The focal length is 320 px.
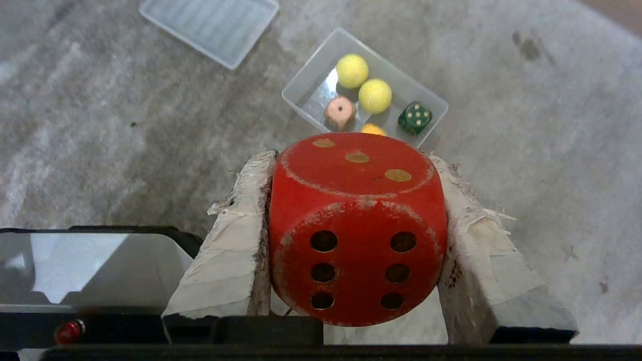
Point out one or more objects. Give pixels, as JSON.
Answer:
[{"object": "clear box", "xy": [321, 65]}, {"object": "red die", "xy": [357, 228]}]

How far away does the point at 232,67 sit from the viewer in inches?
27.29

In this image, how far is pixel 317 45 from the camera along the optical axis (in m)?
0.70

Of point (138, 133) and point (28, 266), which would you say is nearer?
point (28, 266)

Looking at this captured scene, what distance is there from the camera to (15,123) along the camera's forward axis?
2.320 ft

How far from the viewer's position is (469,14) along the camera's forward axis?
0.69 meters

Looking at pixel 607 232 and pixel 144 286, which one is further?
pixel 607 232

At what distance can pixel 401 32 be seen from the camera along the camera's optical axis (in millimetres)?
691

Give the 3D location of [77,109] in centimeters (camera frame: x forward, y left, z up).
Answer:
(70.4, 53.1, 16.1)

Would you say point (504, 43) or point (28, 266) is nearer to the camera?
point (28, 266)

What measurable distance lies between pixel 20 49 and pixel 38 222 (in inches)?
15.75

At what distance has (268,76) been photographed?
2.267ft

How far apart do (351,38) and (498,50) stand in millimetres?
324

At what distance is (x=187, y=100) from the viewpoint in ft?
2.27

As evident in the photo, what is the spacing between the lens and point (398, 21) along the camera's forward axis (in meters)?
0.69

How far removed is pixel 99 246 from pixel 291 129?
1.297 feet

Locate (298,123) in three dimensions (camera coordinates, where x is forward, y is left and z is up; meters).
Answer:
(0.674, 0.046, 0.123)

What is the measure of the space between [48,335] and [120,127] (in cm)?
43.7
